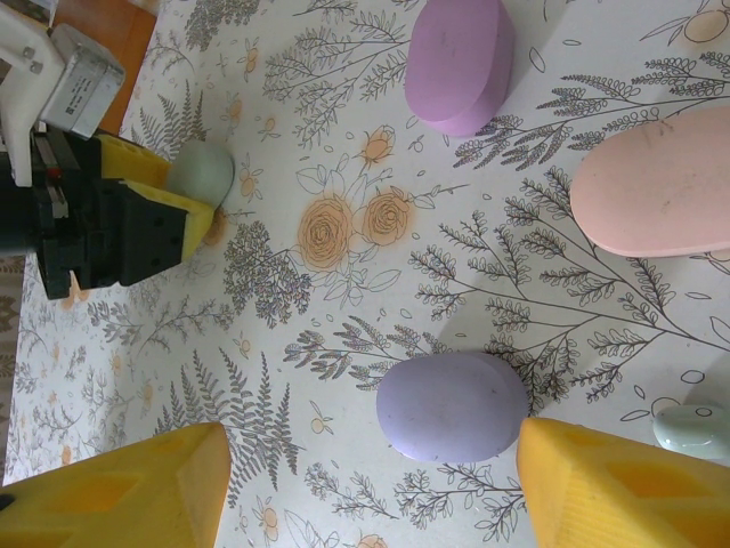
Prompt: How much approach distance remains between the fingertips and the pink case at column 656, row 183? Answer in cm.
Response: 6.0

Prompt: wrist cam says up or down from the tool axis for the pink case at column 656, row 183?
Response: up

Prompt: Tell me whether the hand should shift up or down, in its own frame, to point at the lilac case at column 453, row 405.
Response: down

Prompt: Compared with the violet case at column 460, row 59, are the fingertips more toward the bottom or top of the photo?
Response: bottom

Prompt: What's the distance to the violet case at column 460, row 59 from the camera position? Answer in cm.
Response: 17.5

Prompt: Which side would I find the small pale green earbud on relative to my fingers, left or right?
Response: right

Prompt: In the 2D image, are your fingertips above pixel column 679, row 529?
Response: yes

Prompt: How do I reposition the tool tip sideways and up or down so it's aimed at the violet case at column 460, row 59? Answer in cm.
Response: right by 3.6, then up by 7.4

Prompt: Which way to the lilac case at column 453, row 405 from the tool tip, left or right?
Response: right

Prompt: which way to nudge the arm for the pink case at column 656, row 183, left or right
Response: right

